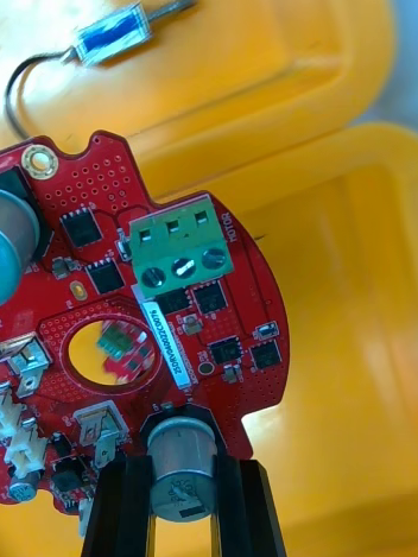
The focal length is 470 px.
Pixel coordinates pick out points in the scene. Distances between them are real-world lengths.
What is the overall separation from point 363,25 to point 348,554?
0.32m

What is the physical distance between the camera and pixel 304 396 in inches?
10.77

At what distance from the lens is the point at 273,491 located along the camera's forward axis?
11.88 inches

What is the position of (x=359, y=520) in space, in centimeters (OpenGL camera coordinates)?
(9.7, -15.6, -31.2)

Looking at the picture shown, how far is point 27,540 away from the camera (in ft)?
1.05

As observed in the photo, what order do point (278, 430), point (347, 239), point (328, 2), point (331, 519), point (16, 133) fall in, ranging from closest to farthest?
point (328, 2), point (16, 133), point (347, 239), point (278, 430), point (331, 519)

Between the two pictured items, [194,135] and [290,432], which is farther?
[290,432]

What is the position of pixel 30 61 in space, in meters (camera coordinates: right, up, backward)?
(-0.081, 0.098, -0.202)

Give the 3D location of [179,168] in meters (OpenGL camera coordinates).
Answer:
(-0.013, 0.049, -0.206)

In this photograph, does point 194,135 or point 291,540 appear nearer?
point 194,135

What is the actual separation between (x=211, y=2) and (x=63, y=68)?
0.07m

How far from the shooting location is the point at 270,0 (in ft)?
0.64

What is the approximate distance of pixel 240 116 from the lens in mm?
198

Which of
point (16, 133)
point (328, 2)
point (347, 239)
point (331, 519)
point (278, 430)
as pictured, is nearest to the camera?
point (328, 2)

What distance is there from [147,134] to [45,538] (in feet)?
0.92

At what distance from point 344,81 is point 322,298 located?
0.360 ft

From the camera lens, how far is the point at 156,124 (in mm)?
213

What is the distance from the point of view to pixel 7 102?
0.684ft

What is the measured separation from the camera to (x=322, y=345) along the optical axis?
0.26 meters

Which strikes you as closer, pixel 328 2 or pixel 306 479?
pixel 328 2

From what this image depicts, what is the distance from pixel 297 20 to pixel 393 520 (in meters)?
0.30

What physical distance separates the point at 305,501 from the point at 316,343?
11.5 cm

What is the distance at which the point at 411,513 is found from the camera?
0.31 meters
